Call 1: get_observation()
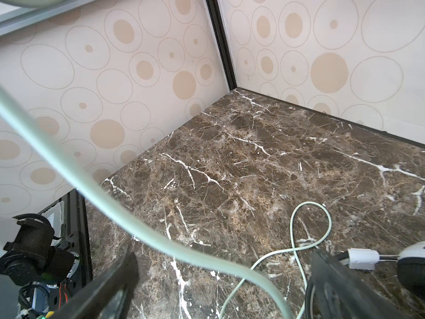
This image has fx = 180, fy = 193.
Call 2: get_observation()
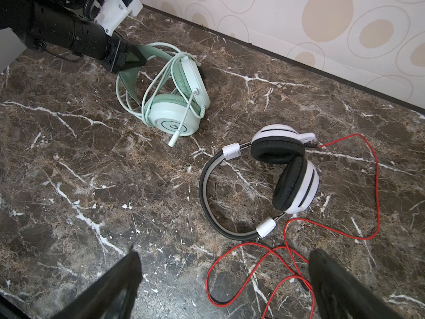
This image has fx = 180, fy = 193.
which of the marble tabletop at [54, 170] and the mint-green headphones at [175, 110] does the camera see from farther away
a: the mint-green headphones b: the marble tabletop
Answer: b
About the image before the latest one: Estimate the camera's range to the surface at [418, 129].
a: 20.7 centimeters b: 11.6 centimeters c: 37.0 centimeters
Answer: c
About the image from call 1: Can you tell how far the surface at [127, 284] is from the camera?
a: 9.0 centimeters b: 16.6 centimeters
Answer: a
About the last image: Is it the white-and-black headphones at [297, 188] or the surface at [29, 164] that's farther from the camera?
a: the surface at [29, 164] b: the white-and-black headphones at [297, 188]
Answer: a
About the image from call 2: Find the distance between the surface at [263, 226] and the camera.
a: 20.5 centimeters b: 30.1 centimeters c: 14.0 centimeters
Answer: b
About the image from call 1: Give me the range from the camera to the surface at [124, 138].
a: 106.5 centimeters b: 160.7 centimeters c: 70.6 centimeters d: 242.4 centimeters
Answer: c
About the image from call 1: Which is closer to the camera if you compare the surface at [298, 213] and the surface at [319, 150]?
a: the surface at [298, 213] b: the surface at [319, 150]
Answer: a
